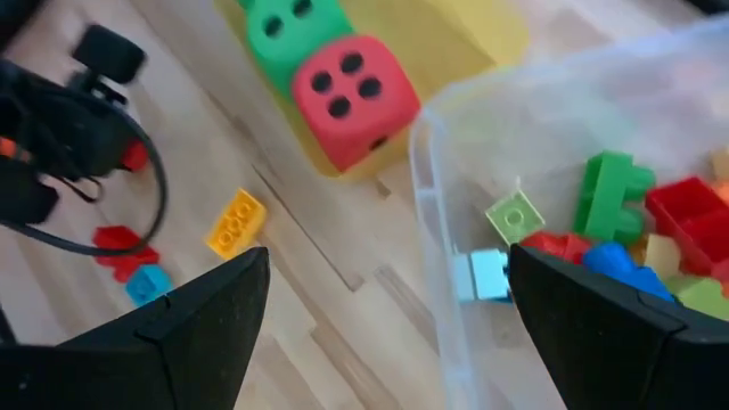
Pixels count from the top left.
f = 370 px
Shifting my gaze from the blue block at x=150, y=283 to the lime green block at x=517, y=221 in this shot, do my eyes move right or left?
Answer:
right
Which edge should a side-to-side scan start from, right or left, if the lime green block at x=517, y=221 is meant to come after the red block at x=353, y=91?
Answer:
left
Suppose a caption reads 'the red block at x=353, y=91 appears on the right side of the blue block at x=150, y=283'. Is the caption in error?
Answer:
no
If you read the image row by row starting at the top edge, which of the lime green block at x=517, y=221 or the red block at x=353, y=91 comes up first?
Answer:
the red block
